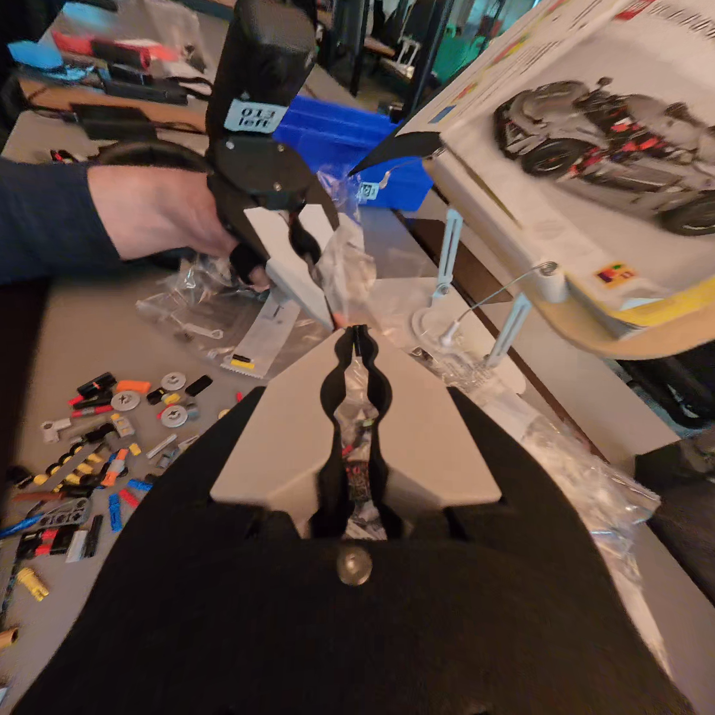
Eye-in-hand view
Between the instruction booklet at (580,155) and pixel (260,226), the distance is 247 millimetres.
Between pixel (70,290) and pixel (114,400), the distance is 146 millimetres.
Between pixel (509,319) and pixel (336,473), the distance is 266 millimetres.
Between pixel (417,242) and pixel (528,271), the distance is 379 millimetres.
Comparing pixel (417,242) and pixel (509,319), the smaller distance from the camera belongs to pixel (509,319).
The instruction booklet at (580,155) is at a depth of 229 millimetres.
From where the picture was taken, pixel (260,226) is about 208 millimetres away.
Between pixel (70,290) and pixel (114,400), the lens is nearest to pixel (114,400).
